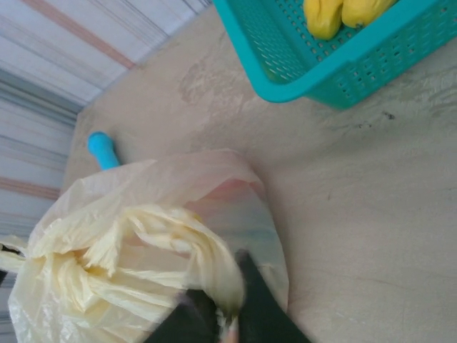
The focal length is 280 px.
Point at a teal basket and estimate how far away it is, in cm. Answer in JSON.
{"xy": [289, 66], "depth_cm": 27.3}
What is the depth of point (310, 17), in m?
0.291
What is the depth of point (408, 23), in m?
0.158
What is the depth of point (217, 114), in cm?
40.2
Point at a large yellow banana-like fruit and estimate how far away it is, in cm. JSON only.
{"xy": [323, 13], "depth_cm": 28.3}
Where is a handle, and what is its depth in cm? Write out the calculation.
Location: (101, 146)
Endpoints: (91, 153), (113, 147)
Size in the image = sqrt((113 - 91)^2 + (153 - 147)^2) = 23 px
True size: about 4.4 cm
Depth = focal length * true size / size in the image = 280 * 4.4 / 23 = 53.6 cm
